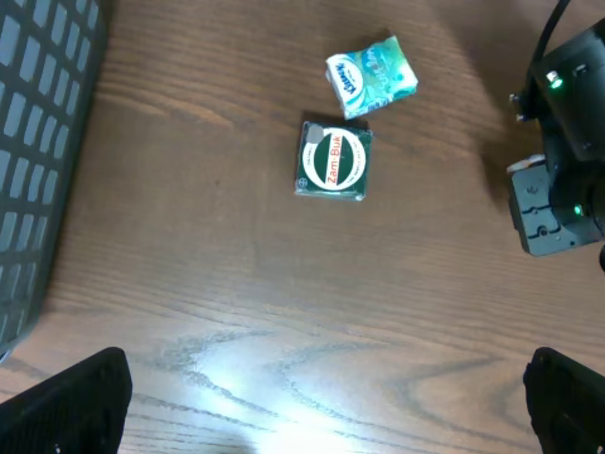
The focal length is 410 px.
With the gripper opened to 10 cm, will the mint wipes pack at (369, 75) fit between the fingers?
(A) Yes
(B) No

A

